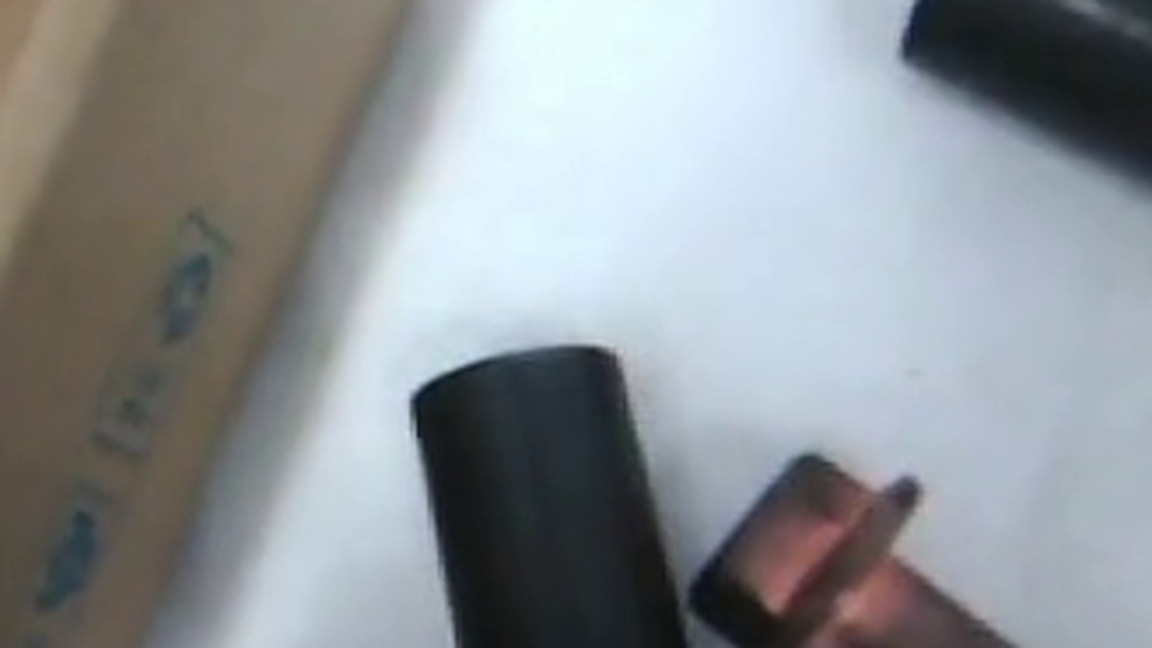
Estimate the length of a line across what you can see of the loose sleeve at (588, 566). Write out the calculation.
Physical span ≈ 1.7 cm
Edges: (448, 595), (664, 551)
Apparent span = √((664 − 448)² + (595 − 551)²) = 220 px
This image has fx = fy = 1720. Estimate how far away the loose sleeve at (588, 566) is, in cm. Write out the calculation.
Distance from the camera = focal length × physical span ÷ apparent span = 1720 × 1.7 ÷ 220 = 13.3 cm
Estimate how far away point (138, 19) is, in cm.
10.3
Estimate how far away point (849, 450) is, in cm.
13.4
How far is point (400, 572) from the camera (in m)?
0.140
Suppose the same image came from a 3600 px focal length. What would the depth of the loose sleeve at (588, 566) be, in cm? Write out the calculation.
Distance from the camera = focal length × physical span ÷ apparent span = 3600 × 1.7 ÷ 220 = 27.8 cm
